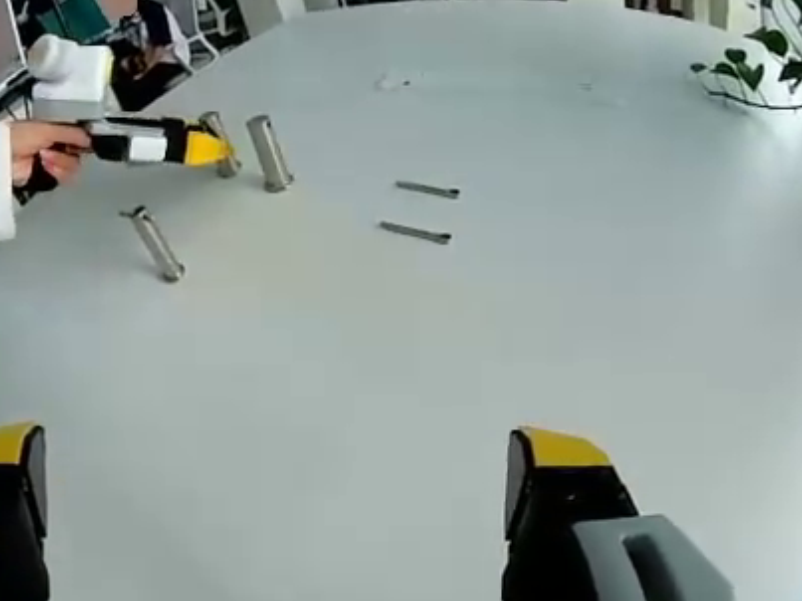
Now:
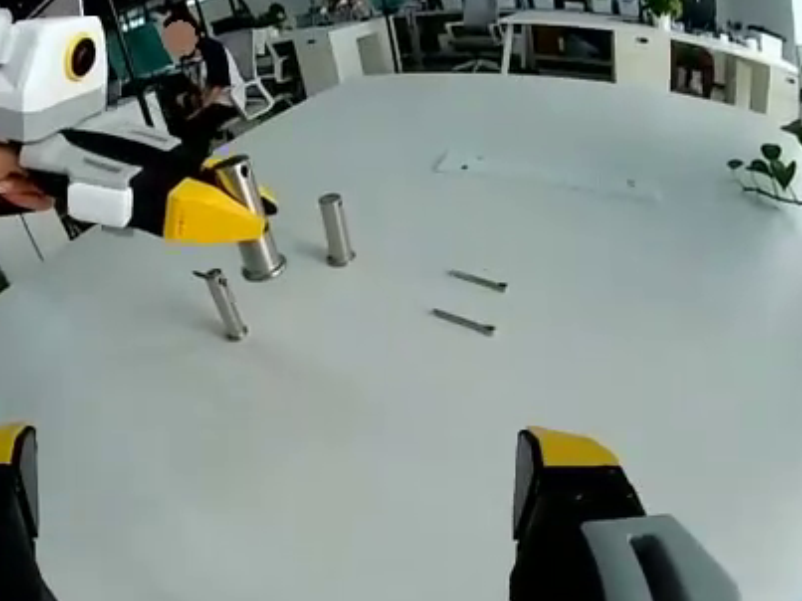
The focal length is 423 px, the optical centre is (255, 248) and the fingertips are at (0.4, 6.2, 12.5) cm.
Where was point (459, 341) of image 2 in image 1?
[411, 253]
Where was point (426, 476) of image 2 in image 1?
[384, 411]
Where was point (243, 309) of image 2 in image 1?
[177, 247]
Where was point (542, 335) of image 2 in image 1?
[503, 241]
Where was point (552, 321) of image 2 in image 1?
[513, 226]
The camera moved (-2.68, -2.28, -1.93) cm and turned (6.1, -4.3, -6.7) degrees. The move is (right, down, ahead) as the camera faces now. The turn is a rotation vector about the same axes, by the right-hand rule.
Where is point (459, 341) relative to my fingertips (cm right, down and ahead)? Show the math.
Same point in image 1: (411, 253)
Lens distortion: too large to triangulate
Depth by eye ≈ 26.9 cm
Right of the camera ≈ 14.4 cm
Down from the camera ≈ 6.6 cm
From the fingertips = (right, down, depth) - fingertips = (14.4, 6.6, 26.9) - (0.4, 6.2, 12.5) = (14.0, 0.4, 14.4) cm
Between the fingers? no
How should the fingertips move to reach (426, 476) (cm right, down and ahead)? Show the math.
Same point in image 1: (384, 411)
Lens distortion: too large to triangulate
Depth by eye ≈ 19.5 cm
Right of the camera ≈ 9.5 cm
Down from the camera ≈ 12.6 cm
From the fingertips = (right, down, depth) - fingertips = (9.5, 12.6, 19.5) - (0.4, 6.2, 12.5) = (9.1, 6.4, 7.0) cm
Between the fingers? no
